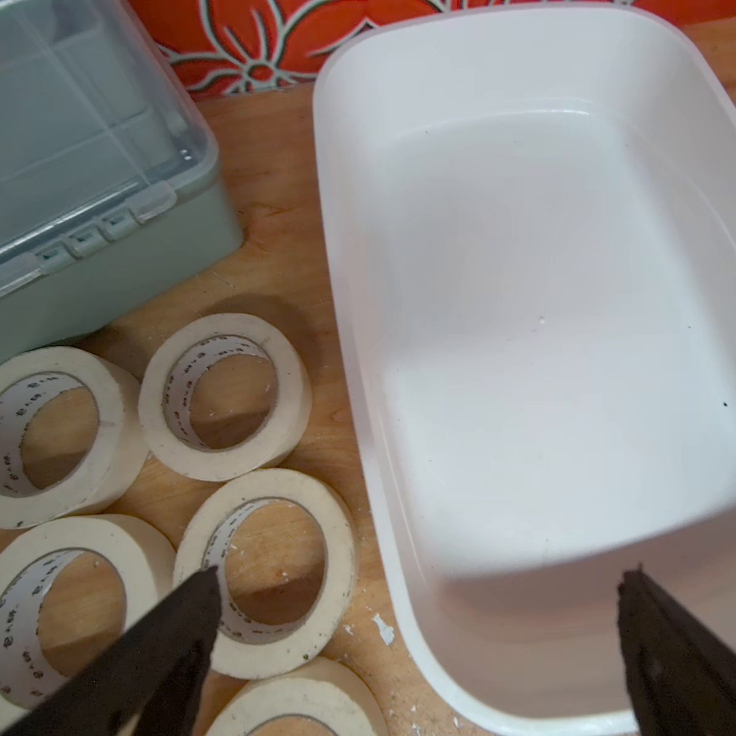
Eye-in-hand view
how do i move the hand so it points straight at the cream masking-tape roll located at <256, 650>, left/right and up/down
Measure in m. Answer in JSON. Count right and up as positive.
=> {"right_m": -0.095, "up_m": -0.177}
Looking at this frame, how far are the fingertips from the translucent lid, in m? Answer in JSON.
=> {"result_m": 0.250}
would 0.2 m of forward travel leave the gripper short of the cream masking-tape roll located at <256, 650>
Answer in JSON.
=> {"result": false}
